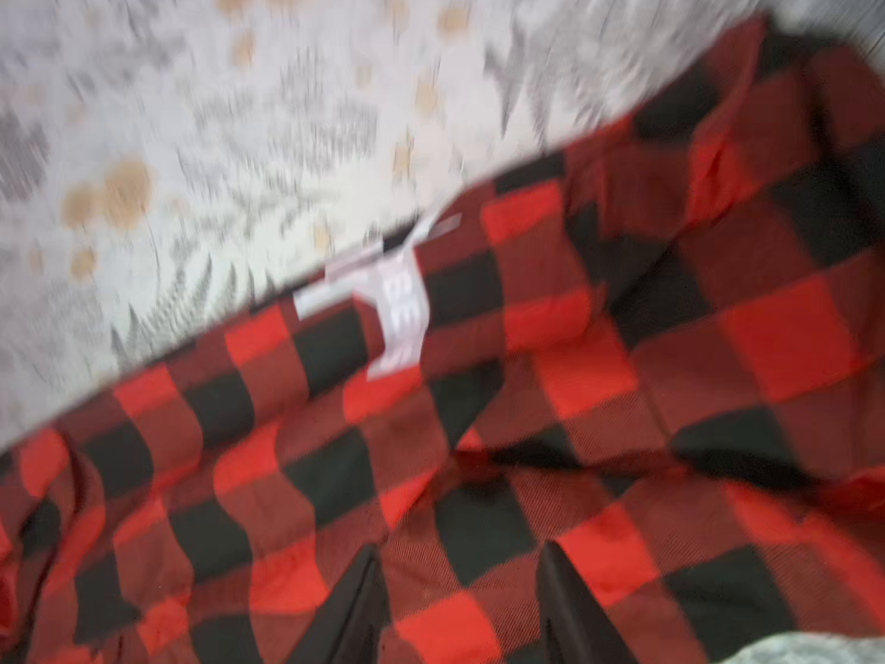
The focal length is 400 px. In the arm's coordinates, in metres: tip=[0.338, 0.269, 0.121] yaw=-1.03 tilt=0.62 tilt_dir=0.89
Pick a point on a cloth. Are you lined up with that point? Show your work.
Cloth: pixel (715, 383)
Going straight down, the gripper lands at: (506, 474)
Gap right in the picture ≈ 0.094 m
Gap up in the picture ≈ 0.039 m
Picture right, in the arm's axes = (cos(yaw), sin(yaw)) = (cos(-1.03), sin(-1.03)) = (0.515, -0.857)
Picture up, in the arm's axes = (-sin(yaw), cos(yaw)) = (0.857, 0.515)
Move = gap right × picture right + gap up × picture up = 0.094 × (0.515, -0.857) + 0.039 × (0.857, 0.515) = (0.082, -0.060) m
New position = tip + move = (0.338, 0.269) + (0.082, -0.060) = (0.420, 0.209) m
Length of the move = √(0.082² + (-0.060)²) = 0.102 m
Lined up (within 0.02 m)? 0.102 ≥ 0.02, so no
